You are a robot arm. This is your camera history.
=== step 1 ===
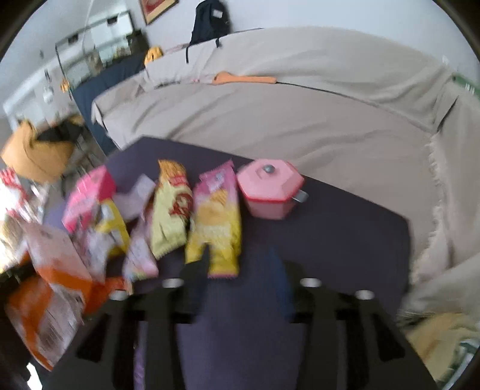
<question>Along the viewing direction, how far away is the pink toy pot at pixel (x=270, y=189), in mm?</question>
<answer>174</answer>
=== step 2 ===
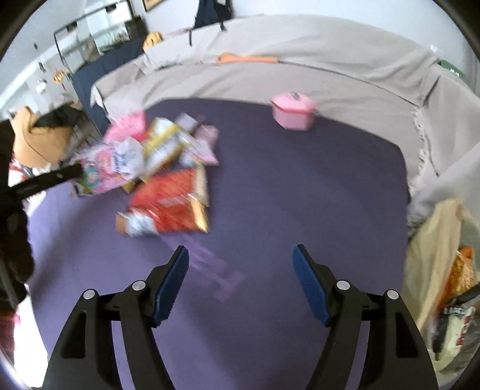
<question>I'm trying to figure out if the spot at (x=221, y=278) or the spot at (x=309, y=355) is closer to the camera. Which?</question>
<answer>spot at (x=309, y=355)</answer>
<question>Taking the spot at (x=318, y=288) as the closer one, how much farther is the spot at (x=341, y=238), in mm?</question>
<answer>64</answer>
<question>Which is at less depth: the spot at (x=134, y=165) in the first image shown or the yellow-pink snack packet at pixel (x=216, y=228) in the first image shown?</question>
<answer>yellow-pink snack packet at pixel (x=216, y=228) in the first image shown</answer>
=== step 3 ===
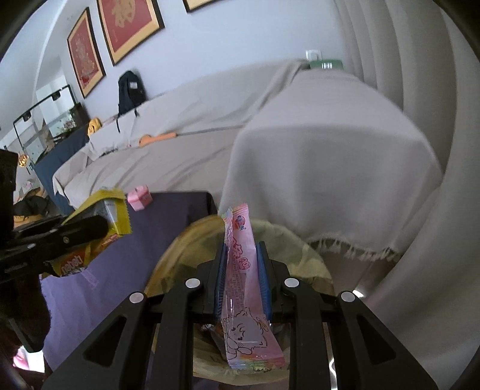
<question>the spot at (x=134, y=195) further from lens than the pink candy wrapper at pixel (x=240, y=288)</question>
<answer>Yes</answer>
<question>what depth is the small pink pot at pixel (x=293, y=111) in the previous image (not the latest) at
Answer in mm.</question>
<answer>229</answer>
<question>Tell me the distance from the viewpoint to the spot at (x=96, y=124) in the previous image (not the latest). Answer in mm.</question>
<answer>1428</answer>
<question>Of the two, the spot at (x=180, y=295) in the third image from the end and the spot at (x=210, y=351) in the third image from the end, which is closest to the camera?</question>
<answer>spot at (x=180, y=295) in the third image from the end</answer>
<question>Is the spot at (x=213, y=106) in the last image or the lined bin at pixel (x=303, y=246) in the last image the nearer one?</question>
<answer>lined bin at pixel (x=303, y=246) in the last image</answer>
